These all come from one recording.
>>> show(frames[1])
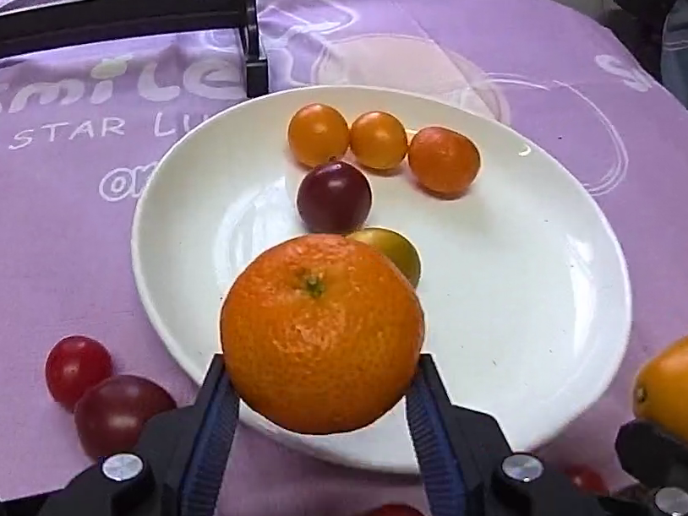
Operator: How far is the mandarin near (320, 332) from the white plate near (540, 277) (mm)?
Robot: 211
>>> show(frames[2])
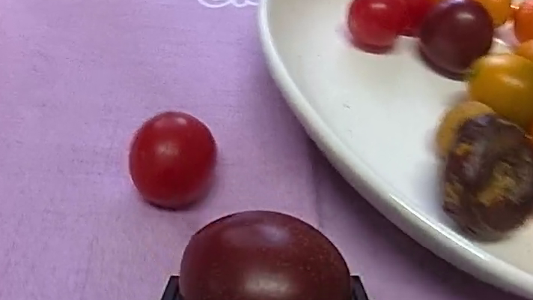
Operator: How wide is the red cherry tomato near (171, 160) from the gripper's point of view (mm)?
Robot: 29
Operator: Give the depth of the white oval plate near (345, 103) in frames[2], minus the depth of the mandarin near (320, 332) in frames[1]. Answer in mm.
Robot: 91
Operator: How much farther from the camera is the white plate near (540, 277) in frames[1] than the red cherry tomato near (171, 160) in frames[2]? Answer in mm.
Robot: 126
